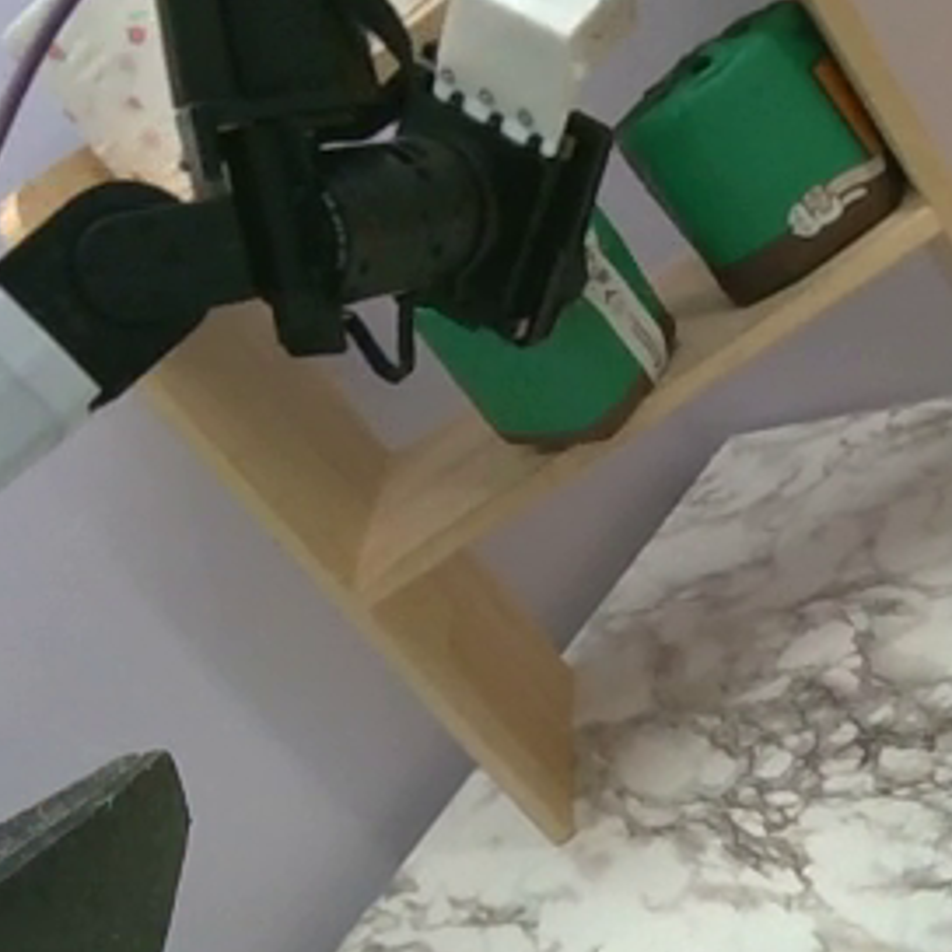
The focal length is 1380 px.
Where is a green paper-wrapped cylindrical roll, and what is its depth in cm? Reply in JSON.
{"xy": [754, 141], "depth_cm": 67.4}
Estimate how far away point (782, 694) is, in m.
0.84
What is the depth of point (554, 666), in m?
1.00
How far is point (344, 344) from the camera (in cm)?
49.6
